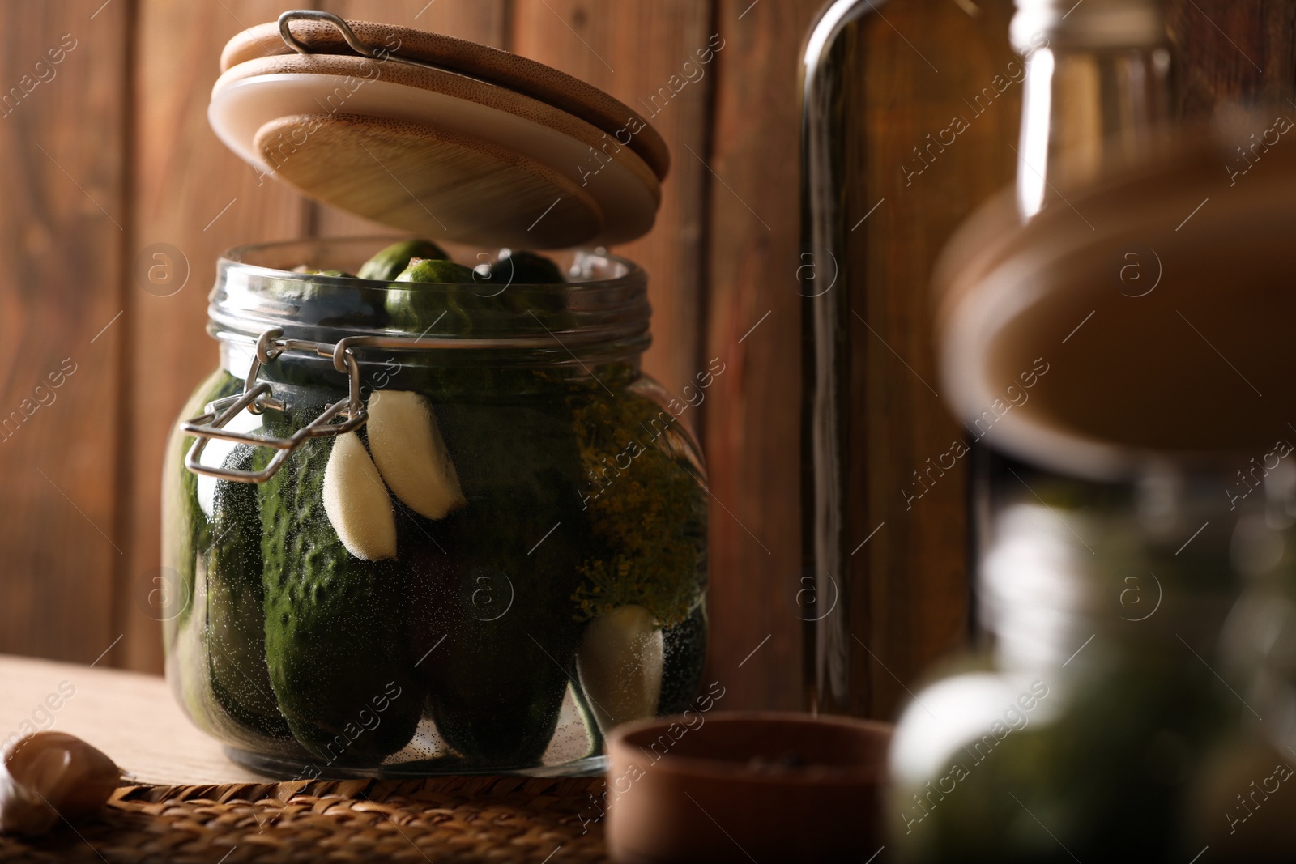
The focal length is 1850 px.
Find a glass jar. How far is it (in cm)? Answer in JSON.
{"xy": [428, 522], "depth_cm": 40.4}
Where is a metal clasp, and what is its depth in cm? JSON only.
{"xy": [266, 401], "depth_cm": 41.7}
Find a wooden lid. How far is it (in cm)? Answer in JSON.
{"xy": [470, 64], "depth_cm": 41.1}
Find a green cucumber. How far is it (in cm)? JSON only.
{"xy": [496, 576], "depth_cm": 40.3}
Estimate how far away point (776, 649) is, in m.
0.555
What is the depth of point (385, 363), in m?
0.413
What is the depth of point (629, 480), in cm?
42.1
